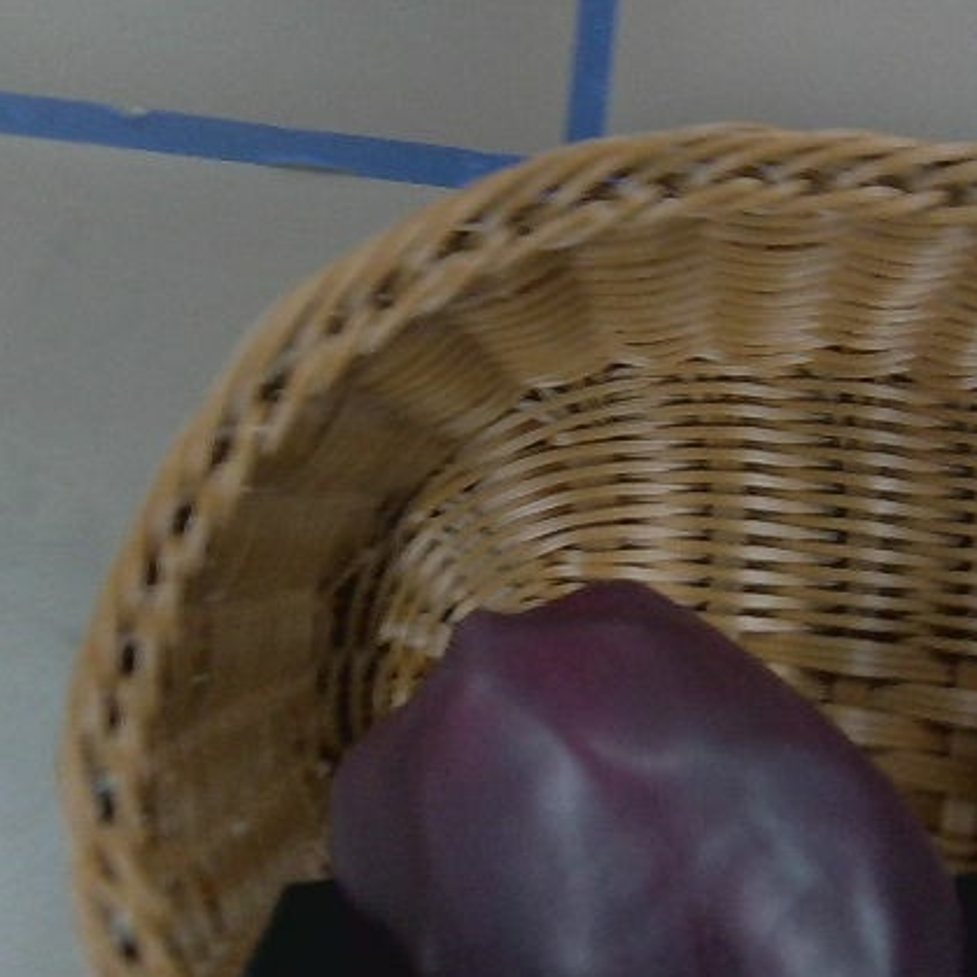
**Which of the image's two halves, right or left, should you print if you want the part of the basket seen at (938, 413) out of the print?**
left

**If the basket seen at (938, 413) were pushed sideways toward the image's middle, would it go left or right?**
left

